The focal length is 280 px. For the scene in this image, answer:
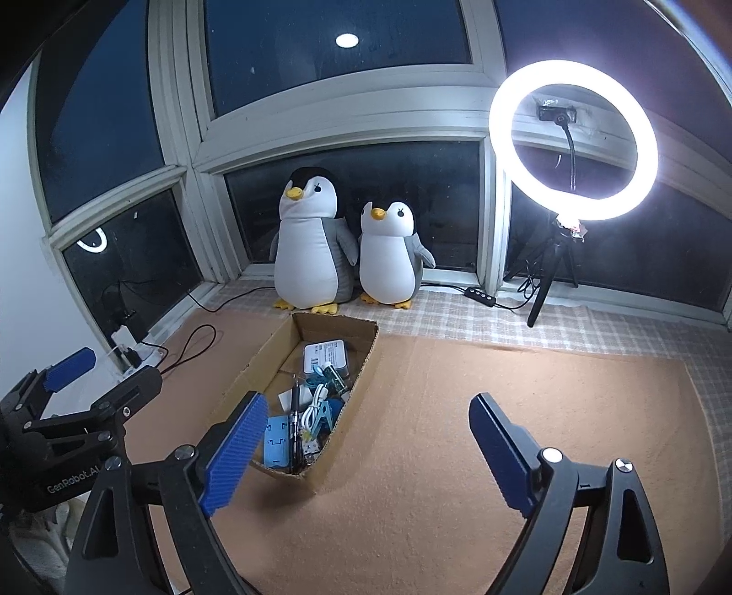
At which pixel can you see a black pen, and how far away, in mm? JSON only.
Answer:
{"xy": [296, 425], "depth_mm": 348}

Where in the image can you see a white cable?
(316, 407)

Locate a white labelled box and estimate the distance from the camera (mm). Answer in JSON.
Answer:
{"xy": [326, 354], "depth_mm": 441}

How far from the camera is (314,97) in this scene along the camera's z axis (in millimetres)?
411

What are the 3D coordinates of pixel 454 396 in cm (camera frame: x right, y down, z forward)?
(12.5, 11.2, 38.6)

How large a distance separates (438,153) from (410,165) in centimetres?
6.3

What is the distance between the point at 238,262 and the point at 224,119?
16.67 inches

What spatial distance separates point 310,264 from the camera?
54.6 cm

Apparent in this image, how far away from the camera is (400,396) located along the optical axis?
400mm

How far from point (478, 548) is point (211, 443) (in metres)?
0.302

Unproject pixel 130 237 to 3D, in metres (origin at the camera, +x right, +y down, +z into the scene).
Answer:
(-0.586, -0.201, 0.494)

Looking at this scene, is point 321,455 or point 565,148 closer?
point 321,455

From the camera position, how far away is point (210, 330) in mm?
596

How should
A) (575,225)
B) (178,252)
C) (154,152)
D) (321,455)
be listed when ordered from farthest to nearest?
(178,252) → (154,152) → (575,225) → (321,455)

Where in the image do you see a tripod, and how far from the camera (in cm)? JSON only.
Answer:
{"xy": [571, 139], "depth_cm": 27.8}

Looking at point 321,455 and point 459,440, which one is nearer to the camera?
point 321,455

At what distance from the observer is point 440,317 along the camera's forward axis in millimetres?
536

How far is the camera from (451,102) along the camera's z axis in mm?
352

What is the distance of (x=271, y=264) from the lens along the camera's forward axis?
773 mm

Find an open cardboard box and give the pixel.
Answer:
(361,371)

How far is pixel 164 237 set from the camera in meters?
0.599

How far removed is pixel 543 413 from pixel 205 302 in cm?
82.2
